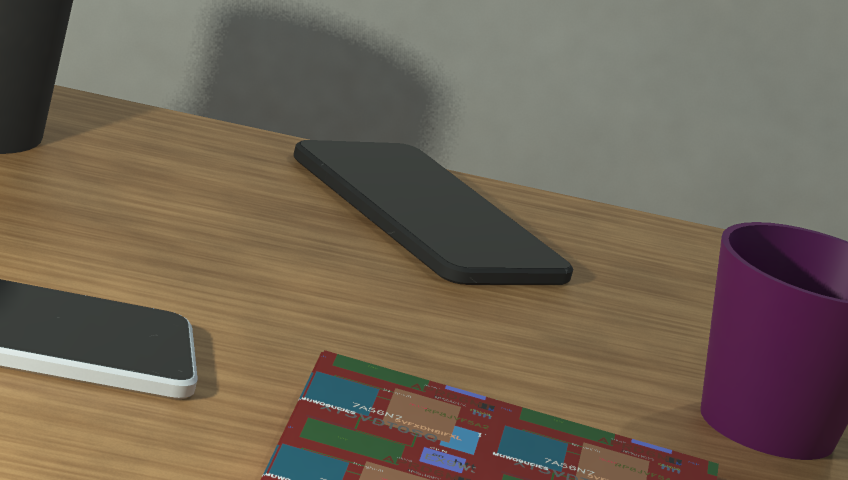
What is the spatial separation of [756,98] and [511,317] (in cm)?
52.0

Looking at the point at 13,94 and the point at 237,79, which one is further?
the point at 237,79

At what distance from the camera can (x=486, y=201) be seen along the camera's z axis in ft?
4.837

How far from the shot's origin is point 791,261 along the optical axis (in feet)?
4.368

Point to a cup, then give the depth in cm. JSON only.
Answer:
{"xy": [779, 341], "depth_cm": 126.7}

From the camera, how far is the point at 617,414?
1290mm

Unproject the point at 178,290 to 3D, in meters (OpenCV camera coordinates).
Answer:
(-0.101, 0.021, 1.296)

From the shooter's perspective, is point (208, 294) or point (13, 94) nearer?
point (208, 294)

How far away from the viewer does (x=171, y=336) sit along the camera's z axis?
122.7 cm

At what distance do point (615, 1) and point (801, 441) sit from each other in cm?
57.5

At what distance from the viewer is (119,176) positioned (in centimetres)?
140.5

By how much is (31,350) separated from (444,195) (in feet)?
1.092

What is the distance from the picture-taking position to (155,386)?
46.74 inches

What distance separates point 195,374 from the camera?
1200 millimetres

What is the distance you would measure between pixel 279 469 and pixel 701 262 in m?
0.425

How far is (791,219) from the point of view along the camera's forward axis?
187.4 cm

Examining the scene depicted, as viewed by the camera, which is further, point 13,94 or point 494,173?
point 494,173

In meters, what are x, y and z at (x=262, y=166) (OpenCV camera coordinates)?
(-0.075, -0.034, 1.466)
